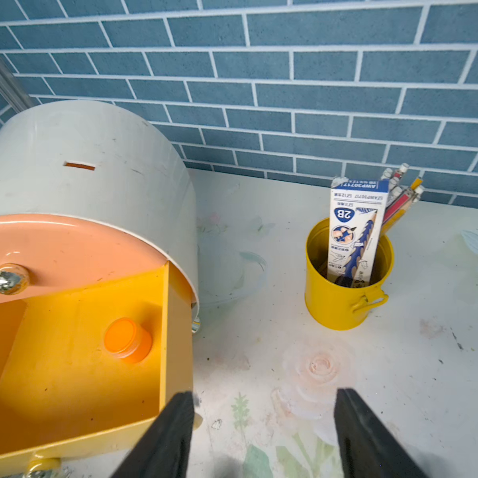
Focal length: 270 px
- What's the approach distance from the fingertips to the yellow bucket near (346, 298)? No need to be exact. Write numbers in words.
- Eighteen centimetres
- What side-to-side motion aligns the claw with the knob? No need to be exact. Write numbers in words.
- Left nineteen centimetres
- Does the end effector need a leftward or rightward shift to align with the yellow bucket?
- Right
- What's the camera's distance to the knob? No need to be exact. Write numbers in words.
- Twenty-one centimetres
